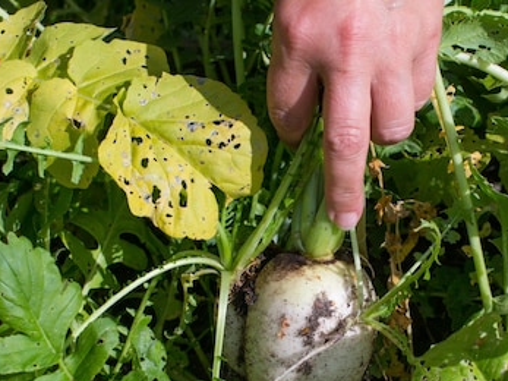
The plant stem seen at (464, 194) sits 28.9 inches from the camera.
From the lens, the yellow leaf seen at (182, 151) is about 28.5 inches away.
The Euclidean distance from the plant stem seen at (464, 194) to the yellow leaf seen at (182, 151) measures 6.1 inches.
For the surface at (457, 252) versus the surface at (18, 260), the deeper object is the surface at (457, 252).
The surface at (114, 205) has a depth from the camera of 30.2 inches.
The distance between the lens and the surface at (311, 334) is 30.3 inches.
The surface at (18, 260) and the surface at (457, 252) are 12.4 inches apart.
